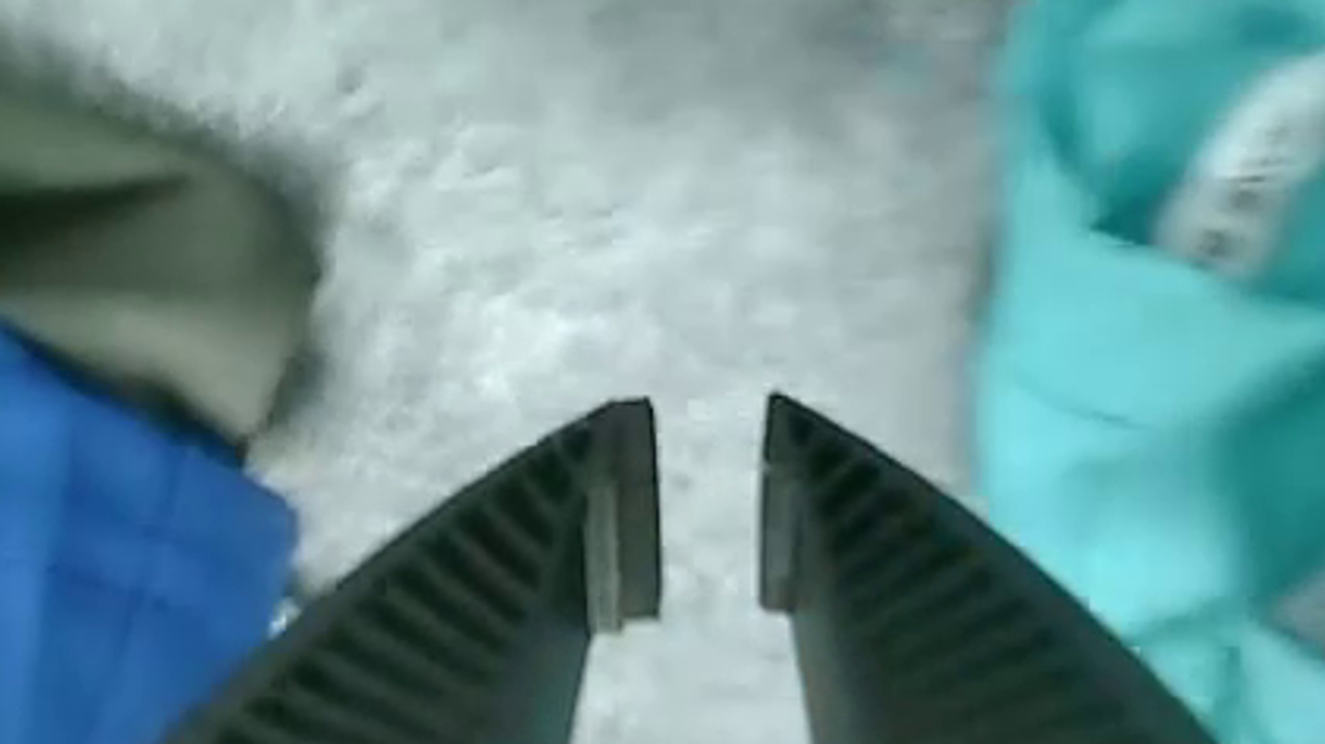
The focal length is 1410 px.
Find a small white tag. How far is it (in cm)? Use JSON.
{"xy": [1285, 124], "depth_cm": 14.3}
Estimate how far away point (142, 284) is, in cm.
15.2
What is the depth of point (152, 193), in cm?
15.8
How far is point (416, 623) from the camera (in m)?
0.10
